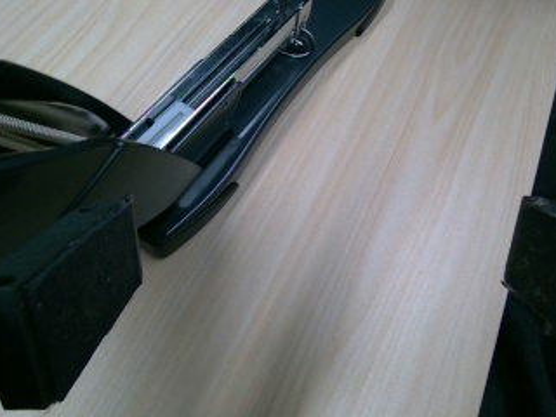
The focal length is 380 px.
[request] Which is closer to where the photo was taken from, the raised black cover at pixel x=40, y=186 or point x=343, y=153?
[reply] the raised black cover at pixel x=40, y=186
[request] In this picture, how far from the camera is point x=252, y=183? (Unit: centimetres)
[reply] 19.4 cm
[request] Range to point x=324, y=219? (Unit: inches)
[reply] 7.4 in
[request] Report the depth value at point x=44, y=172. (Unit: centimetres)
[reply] 8.6 cm
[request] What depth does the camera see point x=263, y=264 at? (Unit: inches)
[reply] 7.0 in
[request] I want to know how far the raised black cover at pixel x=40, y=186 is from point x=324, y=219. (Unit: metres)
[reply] 0.128 m
